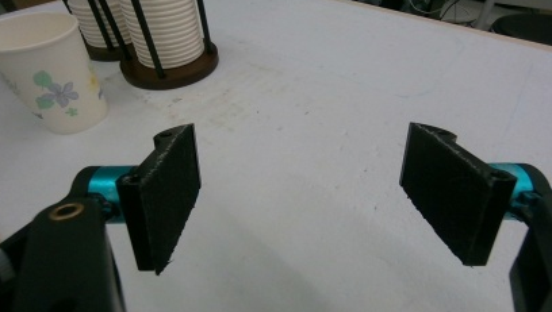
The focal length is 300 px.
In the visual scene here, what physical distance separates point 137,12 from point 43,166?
147mm

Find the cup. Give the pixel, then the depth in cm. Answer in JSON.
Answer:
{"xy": [48, 70], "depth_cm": 21.4}

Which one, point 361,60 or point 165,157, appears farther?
point 361,60

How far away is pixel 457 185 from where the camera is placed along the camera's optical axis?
0.082m

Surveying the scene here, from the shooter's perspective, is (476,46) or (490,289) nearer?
(490,289)

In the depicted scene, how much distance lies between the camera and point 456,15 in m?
1.843

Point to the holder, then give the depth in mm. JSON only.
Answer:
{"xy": [168, 72], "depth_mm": 303}

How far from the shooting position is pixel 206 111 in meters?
0.272

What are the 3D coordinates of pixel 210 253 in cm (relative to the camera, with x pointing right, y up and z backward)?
(-3.9, -5.8, -17.3)

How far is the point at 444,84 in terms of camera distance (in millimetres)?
297

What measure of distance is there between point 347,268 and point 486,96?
0.232 m

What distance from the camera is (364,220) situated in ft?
0.612

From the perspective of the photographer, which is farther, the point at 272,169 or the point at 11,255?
the point at 272,169

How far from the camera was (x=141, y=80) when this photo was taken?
29.8 centimetres

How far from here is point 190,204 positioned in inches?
4.04

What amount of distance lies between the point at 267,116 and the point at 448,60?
0.227 meters

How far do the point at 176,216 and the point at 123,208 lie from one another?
20 mm

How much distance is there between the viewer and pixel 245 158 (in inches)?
8.97

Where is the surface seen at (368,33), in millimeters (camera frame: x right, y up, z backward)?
(122, 163, -388)
